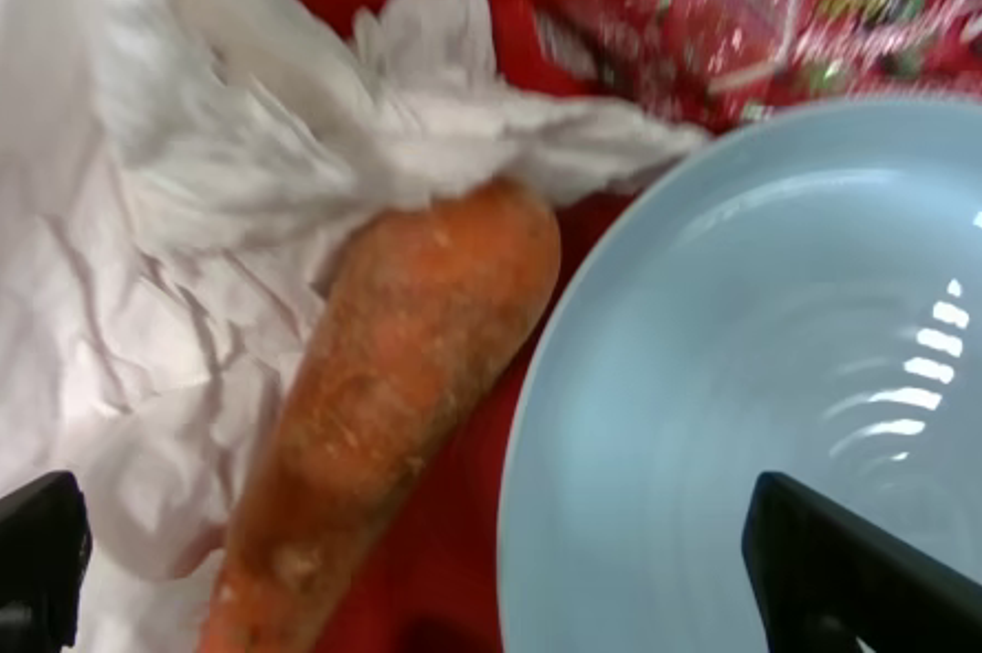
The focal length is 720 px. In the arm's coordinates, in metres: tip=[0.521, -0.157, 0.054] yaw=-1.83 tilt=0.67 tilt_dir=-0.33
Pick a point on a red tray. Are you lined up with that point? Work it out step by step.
Red tray: pixel (418, 607)
Spot straight below the gripper: (408, 487)
Error right in the image ≈ 0.003 m
Error up in the image ≈ -0.026 m
Image right, in the arm's axes = (cos(yaw), sin(yaw)) = (cos(-1.83), sin(-1.83)) = (-0.256, -0.967)
Image up, in the arm's axes = (-sin(yaw), cos(yaw)) = (0.967, -0.256)
Move = error right · image right + error up · image up = 0.003 · (-0.256, -0.967) + (-0.026) · (0.967, -0.256) = (-0.026, 0.004) m
New position = tip + move = (0.521, -0.157) + (-0.026, 0.004) = (0.495, -0.153) m
Distance to move = √((-0.026)² + 0.004²) = 0.026 m
Lined up (within 0.02 m)? 0.026 ≥ 0.02, so no
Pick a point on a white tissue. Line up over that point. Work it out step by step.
White tissue: pixel (40, 307)
Spot straight below the gripper: (408, 487)
Error right in the image ≈ -0.071 m
Error up in the image ≈ 0.032 m
Image right, in the arm's axes = (cos(yaw), sin(yaw)) = (cos(-1.83), sin(-1.83)) = (-0.256, -0.967)
Image up, in the arm's axes = (-sin(yaw), cos(yaw)) = (0.967, -0.256)
Move = error right · image right + error up · image up = -0.071 · (-0.256, -0.967) + 0.032 · (0.967, -0.256) = (0.049, 0.060) m
New position = tip + move = (0.521, -0.157) + (0.049, 0.060) = (0.570, -0.097) m
Distance to move = √(0.049² + 0.060²) = 0.077 m
Already lined up (within 0.02 m)? 0.077 ≥ 0.02, so no
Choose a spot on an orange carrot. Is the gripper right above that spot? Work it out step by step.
Orange carrot: pixel (449, 270)
Spot straight below the gripper: (408, 487)
Error right in the image ≈ 0.006 m
Error up in the image ≈ 0.037 m
Image right, in the arm's axes = (cos(yaw), sin(yaw)) = (cos(-1.83), sin(-1.83)) = (-0.256, -0.967)
Image up, in the arm's axes = (-sin(yaw), cos(yaw)) = (0.967, -0.256)
Move = error right · image right + error up · image up = 0.006 · (-0.256, -0.967) + 0.037 · (0.967, -0.256) = (0.034, -0.015) m
New position = tip + move = (0.521, -0.157) + (0.034, -0.015) = (0.555, -0.172) m
Distance to move = √(0.034² + (-0.015)²) = 0.037 m
Lined up (within 0.02 m)? 0.037 ≥ 0.02, so no
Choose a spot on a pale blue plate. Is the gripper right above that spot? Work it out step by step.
Pale blue plate: pixel (841, 314)
Spot straight below the gripper: (408, 487)
Error right in the image ≈ 0.098 m
Error up in the image ≈ 0.035 m
Image right, in the arm's axes = (cos(yaw), sin(yaw)) = (cos(-1.83), sin(-1.83)) = (-0.256, -0.967)
Image up, in the arm's axes = (-sin(yaw), cos(yaw)) = (0.967, -0.256)
Move = error right · image right + error up · image up = 0.098 · (-0.256, -0.967) + 0.035 · (0.967, -0.256) = (0.009, -0.104) m
New position = tip + move = (0.521, -0.157) + (0.009, -0.104) = (0.530, -0.261) m
Distance to move = √(0.009² + (-0.104)²) = 0.104 m
Lined up (within 0.02 m)? 0.104 ≥ 0.02, so no
